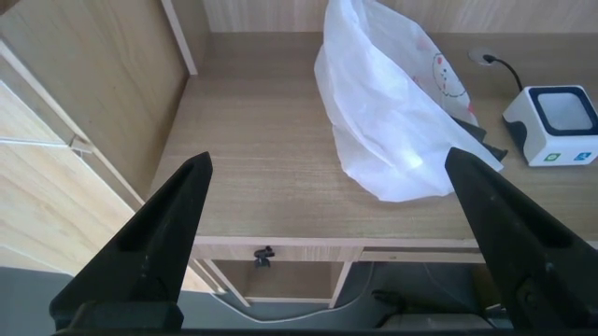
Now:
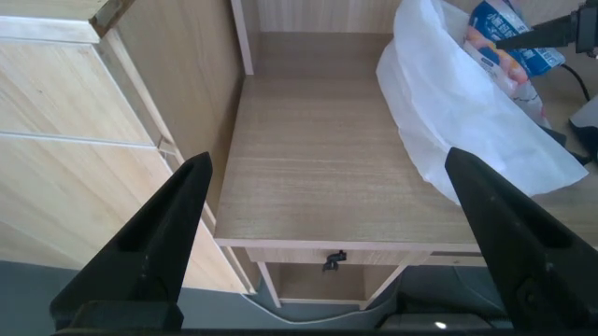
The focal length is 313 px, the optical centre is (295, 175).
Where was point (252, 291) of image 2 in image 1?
[221, 290]
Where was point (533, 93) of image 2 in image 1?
[460, 89]
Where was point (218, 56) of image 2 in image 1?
[151, 57]
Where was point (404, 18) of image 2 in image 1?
[330, 17]
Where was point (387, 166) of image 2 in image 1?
[316, 163]
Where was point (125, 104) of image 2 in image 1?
[21, 102]
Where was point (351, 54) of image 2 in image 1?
[297, 54]
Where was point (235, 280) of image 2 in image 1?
[197, 279]
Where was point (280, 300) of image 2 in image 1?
[247, 298]
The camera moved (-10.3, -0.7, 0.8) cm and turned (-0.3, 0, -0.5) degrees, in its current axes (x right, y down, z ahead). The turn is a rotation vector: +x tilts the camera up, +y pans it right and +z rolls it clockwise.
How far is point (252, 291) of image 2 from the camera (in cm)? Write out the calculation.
Same point in image 1: (221, 290)
Lens distortion: small
With the camera's turn undone = (221, 290) rotated by (0.3, 0, 0.5) degrees = (220, 287)
Shift in x = 220 − 252 = -32 px
Pixels from centre = 220 − 295 = -75 px
Depth = (focal length × move right − pixels from centre × move ahead) ÷ shift = (313 × (-10.3) − (-75) × 0.8) ÷ (-32) = (-3223.9 − (-60)) ÷ (-32) = -3163.9 ÷ (-32) = 98.9 cm
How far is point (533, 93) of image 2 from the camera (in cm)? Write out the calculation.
Same point in image 1: (460, 89)
Lens distortion: small
With the camera's turn undone = (460, 89) rotated by (0.3, 0, 0.5) degrees = (461, 89)
Shift in x = 461 − 533 = -72 px
Pixels from centre = 461 − 295 = 166 px
Depth = (focal length × move right − pixels from centre × move ahead) ÷ shift = (313 × (-10.3) − 166 × 0.8) ÷ (-72) = (-3223.9 − 132.8) ÷ (-72) = -3356.7 ÷ (-72) = 46.6 cm
